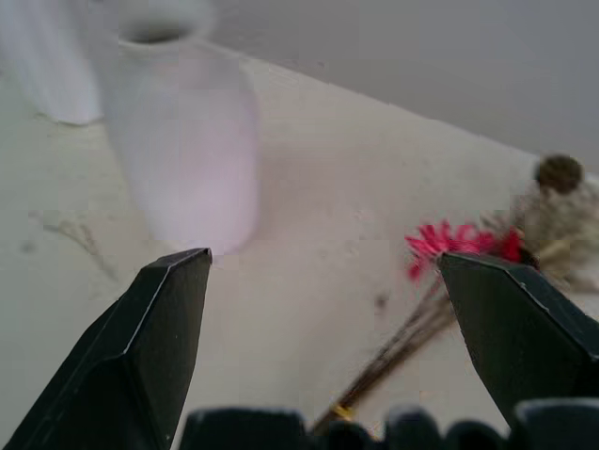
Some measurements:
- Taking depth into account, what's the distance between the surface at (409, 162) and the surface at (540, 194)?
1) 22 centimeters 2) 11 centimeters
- 2
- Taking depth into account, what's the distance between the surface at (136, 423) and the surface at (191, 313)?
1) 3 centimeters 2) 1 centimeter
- 1
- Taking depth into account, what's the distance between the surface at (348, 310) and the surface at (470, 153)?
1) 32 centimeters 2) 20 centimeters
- 2
